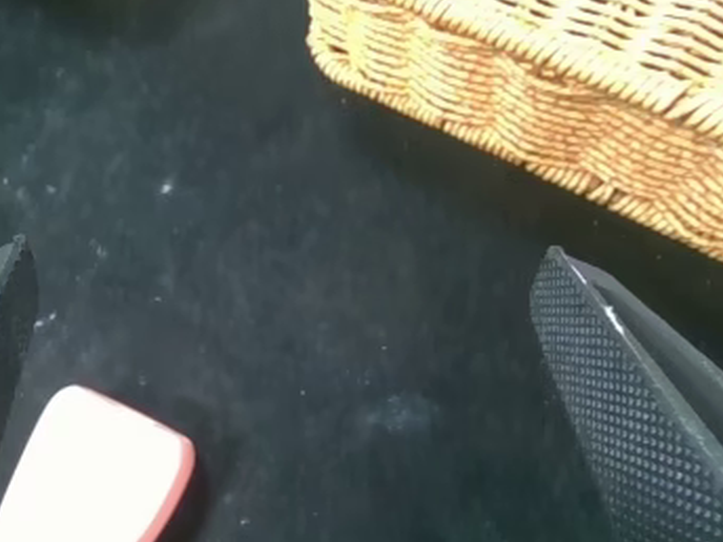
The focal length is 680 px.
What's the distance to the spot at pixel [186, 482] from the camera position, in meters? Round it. The depth is 0.21 meters.
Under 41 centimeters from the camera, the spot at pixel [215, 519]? yep
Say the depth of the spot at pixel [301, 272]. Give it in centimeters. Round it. It's roughly 25 centimeters from the lens.
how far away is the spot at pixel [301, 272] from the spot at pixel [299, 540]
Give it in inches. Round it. My estimate is 4 inches.
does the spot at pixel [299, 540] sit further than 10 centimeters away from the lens yep
